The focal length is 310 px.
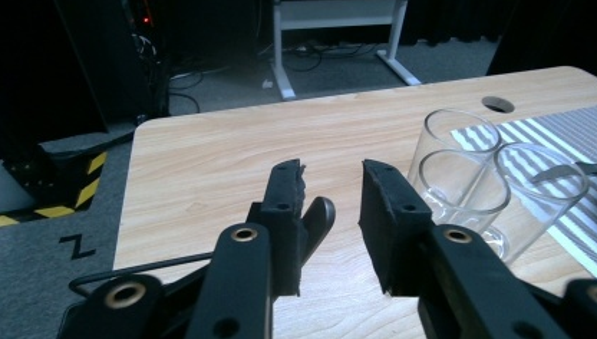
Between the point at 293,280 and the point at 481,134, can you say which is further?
the point at 481,134

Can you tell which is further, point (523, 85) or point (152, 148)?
point (523, 85)

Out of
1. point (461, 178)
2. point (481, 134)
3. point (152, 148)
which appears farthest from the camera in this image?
point (152, 148)

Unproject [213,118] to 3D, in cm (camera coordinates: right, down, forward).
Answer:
(-12.3, -7.4, 45.1)

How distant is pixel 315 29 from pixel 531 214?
2104 mm

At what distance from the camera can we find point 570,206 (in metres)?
0.21

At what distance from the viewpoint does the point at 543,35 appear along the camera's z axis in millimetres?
1255

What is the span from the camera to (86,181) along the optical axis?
3.851 feet

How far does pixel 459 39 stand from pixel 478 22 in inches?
6.28

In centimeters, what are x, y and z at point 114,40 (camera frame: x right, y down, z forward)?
(-69.3, -48.3, 117.0)

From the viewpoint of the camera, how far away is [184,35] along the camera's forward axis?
169.5cm

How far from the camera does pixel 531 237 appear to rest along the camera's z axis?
9.65 inches

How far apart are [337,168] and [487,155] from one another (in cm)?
17.4

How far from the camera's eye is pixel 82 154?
1.27m

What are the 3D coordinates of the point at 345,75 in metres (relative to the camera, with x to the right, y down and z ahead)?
(0.281, -0.565, 1.868)

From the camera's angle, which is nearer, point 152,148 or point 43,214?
point 152,148

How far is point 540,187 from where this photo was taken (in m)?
0.25

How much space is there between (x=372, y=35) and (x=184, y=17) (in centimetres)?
124.6

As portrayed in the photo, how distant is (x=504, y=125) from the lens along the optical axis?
0.46 metres

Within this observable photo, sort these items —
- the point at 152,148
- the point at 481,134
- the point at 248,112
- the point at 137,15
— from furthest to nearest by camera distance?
the point at 137,15
the point at 248,112
the point at 152,148
the point at 481,134

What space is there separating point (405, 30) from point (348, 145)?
6.862ft

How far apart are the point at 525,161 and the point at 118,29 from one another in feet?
4.41

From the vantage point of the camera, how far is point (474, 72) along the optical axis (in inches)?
77.95
